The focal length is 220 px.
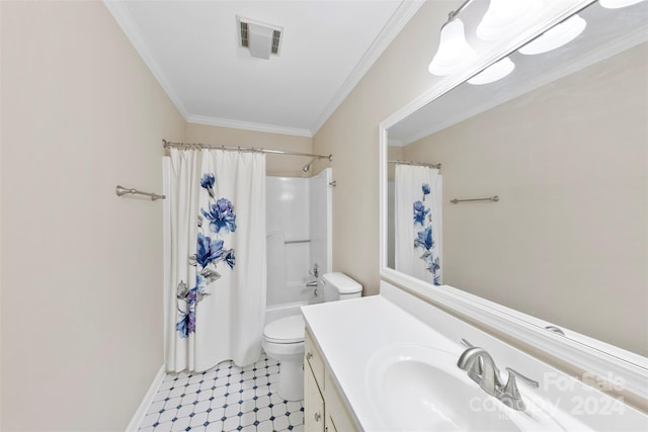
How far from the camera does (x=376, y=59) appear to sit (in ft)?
4.64

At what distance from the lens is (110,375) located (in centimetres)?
113

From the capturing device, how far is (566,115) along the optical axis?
0.59 m

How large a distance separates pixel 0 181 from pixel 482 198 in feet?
4.92

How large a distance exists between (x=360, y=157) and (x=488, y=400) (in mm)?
1368

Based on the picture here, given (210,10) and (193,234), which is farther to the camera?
(193,234)

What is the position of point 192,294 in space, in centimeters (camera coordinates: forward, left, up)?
(182, 107, -65)

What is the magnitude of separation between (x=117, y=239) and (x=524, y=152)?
1.81 metres

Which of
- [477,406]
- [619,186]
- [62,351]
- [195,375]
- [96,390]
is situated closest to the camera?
[619,186]

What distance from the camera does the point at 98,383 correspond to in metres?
1.04

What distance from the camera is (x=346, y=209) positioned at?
1.83 meters

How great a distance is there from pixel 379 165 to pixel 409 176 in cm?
25

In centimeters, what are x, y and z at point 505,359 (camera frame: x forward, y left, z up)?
(69, -56, -44)

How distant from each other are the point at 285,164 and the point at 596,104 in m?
2.57

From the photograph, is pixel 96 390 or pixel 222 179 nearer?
pixel 96 390

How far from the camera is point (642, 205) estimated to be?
18.8 inches

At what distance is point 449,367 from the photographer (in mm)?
718

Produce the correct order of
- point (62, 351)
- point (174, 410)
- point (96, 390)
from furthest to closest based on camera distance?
point (174, 410), point (96, 390), point (62, 351)

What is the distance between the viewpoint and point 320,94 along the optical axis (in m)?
1.96

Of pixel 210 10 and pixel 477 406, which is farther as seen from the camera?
pixel 210 10

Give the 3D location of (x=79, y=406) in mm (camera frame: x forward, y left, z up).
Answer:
(917, 1010, -786)

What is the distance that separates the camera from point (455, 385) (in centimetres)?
68

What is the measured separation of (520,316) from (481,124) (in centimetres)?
66
